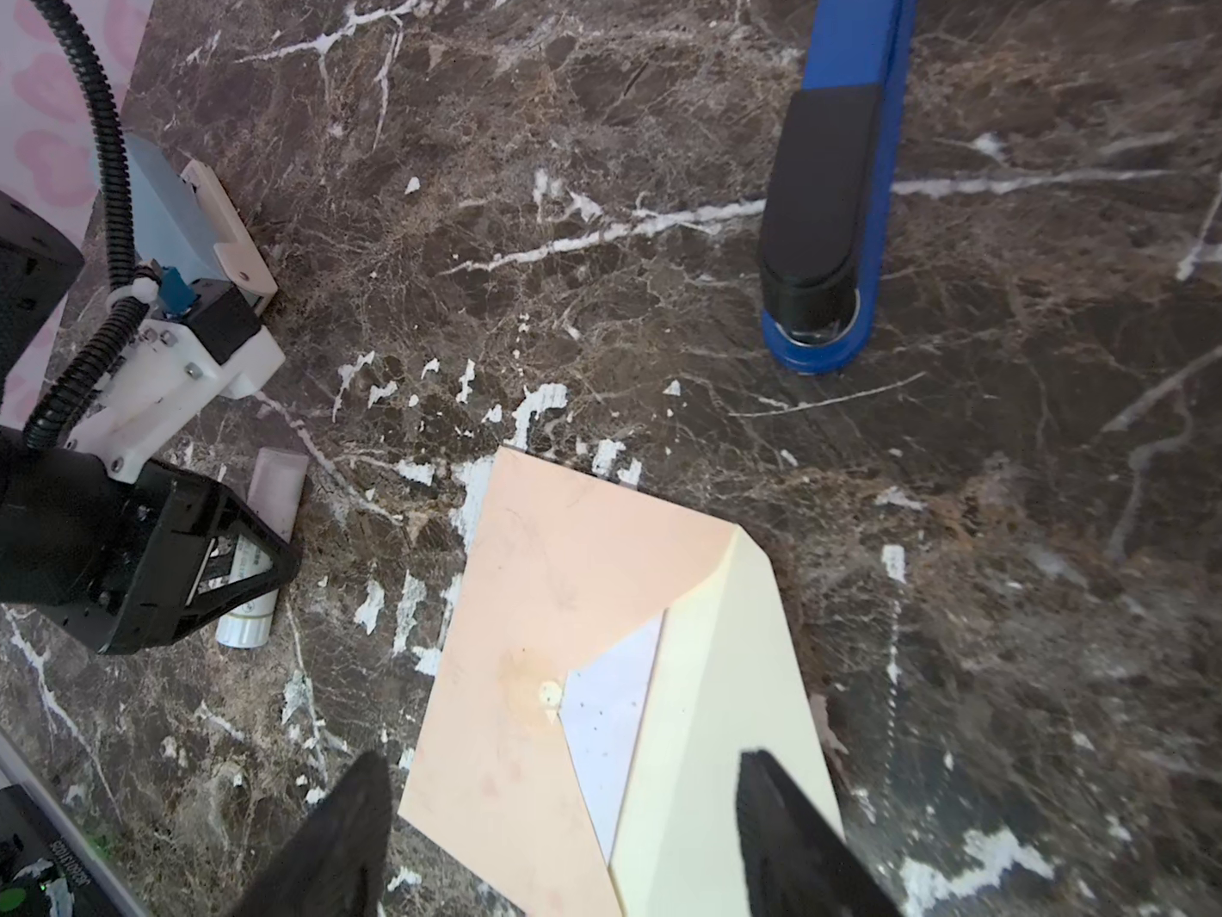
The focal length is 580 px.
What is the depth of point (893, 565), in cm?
19.3
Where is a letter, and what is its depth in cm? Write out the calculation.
Pixel: (610, 712)
Edge pixels: (561, 722), (636, 738)
Size in the image = √((636 - 561)² + (738 - 722)²) = 77 px
Physical size ≈ 3.1 cm
Distance from the camera = focal length · physical size / size in the image = 580 · 3.1 / 77 = 23.4 cm
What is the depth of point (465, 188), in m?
0.306
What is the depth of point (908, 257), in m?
0.205
